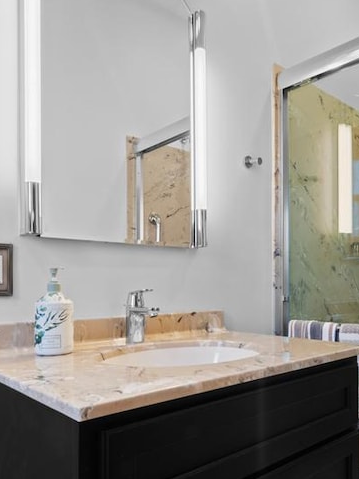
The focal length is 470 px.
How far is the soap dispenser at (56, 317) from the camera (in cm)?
106.1
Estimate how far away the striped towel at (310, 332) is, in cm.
169.2
